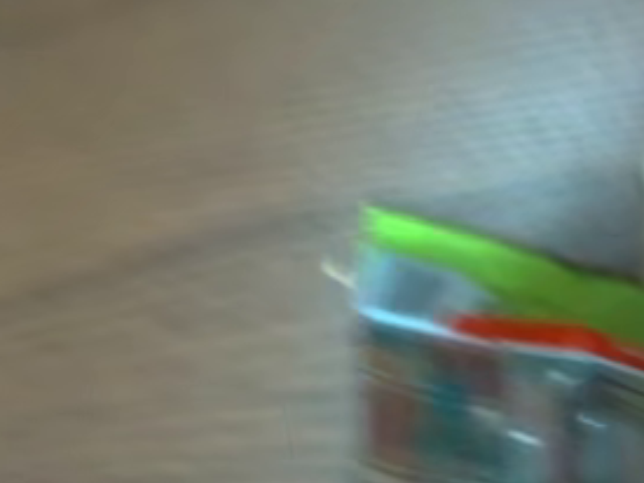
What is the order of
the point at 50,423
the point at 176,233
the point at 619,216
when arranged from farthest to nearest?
the point at 50,423 → the point at 176,233 → the point at 619,216

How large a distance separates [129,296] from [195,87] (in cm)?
7.8

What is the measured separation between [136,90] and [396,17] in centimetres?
9.5

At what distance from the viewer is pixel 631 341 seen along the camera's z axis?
0.724 ft

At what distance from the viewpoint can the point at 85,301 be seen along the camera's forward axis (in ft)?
0.91

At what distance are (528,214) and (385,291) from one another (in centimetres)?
4.9

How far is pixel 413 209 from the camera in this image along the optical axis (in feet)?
0.78

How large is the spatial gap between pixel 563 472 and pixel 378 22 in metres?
0.15

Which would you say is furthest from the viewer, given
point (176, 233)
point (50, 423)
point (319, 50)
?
point (50, 423)

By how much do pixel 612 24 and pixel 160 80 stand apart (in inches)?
5.71

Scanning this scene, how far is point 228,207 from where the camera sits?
256 millimetres

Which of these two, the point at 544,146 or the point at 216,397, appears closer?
the point at 544,146

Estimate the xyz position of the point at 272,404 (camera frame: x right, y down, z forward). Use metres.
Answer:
(-0.017, 0.054, 0.258)

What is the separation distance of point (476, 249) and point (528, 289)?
19 mm

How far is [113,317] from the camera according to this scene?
0.27 m

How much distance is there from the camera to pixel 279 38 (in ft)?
0.80

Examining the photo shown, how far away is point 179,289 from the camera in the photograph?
0.27 m

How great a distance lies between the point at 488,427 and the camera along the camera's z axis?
0.774 feet

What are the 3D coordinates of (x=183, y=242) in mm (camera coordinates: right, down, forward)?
(-48, 0, 262)

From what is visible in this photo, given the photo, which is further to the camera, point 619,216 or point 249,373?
point 249,373

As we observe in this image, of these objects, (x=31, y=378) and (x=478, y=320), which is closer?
(x=478, y=320)

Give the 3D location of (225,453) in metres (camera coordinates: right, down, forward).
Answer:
(-0.034, 0.073, 0.265)

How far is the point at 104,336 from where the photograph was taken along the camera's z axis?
0.28 meters
